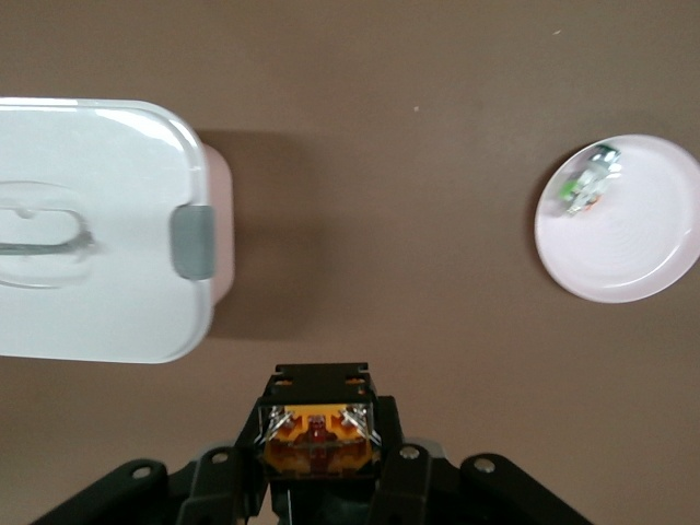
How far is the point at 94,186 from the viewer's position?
368mm

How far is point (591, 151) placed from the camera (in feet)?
1.484

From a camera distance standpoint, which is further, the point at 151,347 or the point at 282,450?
the point at 151,347

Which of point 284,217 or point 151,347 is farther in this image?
point 284,217

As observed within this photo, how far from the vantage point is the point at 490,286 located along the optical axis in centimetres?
50.6

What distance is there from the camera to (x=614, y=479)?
0.535 meters

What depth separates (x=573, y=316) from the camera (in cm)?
50.3

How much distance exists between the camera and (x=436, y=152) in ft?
1.586

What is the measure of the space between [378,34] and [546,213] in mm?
274

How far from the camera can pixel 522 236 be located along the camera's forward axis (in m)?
0.492

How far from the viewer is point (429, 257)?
19.91 inches

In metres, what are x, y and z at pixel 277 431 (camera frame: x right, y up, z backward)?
(-0.022, -0.049, -0.124)

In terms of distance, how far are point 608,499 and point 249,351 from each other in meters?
0.501

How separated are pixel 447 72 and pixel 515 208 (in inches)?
6.72

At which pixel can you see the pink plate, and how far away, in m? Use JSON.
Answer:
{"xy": [645, 246], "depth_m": 0.478}

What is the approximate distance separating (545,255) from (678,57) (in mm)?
246

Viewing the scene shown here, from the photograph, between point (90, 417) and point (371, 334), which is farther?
point (90, 417)

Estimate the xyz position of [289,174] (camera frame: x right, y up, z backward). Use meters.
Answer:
(-0.075, 0.107, -0.503)
